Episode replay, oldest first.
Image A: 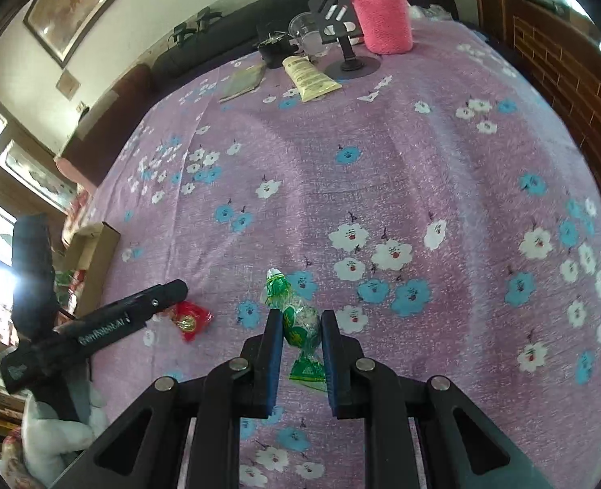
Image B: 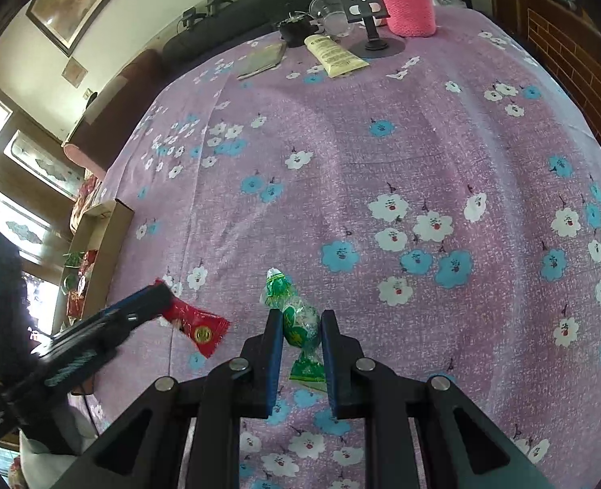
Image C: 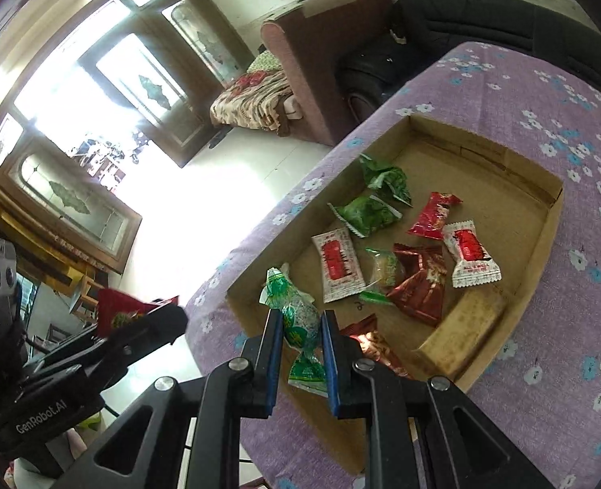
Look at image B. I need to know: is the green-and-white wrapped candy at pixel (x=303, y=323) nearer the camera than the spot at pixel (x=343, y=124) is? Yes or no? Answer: Yes
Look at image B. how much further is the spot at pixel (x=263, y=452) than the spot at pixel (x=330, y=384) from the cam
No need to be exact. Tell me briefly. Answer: Looks like 2 inches.
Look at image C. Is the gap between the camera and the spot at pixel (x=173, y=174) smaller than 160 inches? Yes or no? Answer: Yes
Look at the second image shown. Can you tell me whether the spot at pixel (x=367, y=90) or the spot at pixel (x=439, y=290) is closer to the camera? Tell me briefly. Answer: the spot at pixel (x=439, y=290)
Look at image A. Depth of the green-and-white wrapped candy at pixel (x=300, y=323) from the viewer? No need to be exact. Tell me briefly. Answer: Maybe 4 inches.
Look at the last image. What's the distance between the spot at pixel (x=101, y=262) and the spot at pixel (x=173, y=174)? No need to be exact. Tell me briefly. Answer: 53 inches
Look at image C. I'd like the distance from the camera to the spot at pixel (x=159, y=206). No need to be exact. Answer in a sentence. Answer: That's 93 inches.
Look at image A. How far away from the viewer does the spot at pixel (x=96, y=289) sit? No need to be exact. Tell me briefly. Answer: 11 inches, roughly.
